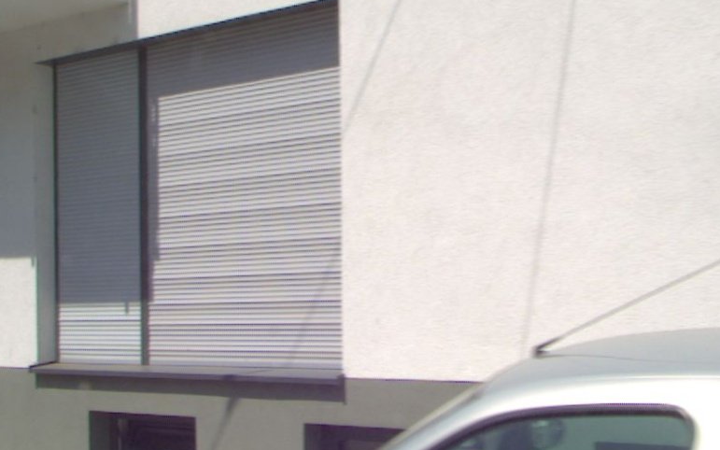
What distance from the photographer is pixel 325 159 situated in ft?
20.8

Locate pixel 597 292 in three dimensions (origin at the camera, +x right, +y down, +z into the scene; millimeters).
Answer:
(1325, 364, 5099)

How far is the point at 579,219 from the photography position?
5.19m

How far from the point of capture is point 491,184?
18.0ft

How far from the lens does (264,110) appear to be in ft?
21.6

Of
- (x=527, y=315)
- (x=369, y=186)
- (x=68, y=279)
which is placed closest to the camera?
(x=527, y=315)

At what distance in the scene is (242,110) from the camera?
6722 mm

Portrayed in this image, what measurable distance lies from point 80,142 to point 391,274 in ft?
10.3

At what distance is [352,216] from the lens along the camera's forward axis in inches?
234

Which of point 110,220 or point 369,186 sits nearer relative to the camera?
point 369,186

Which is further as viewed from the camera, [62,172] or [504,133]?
[62,172]

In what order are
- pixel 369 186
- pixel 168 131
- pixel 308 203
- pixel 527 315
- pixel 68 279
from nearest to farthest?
pixel 527 315
pixel 369 186
pixel 308 203
pixel 168 131
pixel 68 279

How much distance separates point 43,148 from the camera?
7581 mm

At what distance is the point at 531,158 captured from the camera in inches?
211

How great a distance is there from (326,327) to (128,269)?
1.91 metres

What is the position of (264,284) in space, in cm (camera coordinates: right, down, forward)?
(-67, 41, 647)

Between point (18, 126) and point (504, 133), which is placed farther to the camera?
point (18, 126)

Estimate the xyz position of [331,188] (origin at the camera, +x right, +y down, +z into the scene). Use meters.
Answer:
(-0.19, -0.23, 6.24)

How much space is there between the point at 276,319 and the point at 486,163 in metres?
1.89

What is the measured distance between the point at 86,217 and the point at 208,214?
1.28 metres

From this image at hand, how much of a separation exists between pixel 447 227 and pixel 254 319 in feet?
5.57

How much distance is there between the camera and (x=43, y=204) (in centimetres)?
753

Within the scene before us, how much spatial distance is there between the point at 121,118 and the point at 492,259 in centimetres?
336
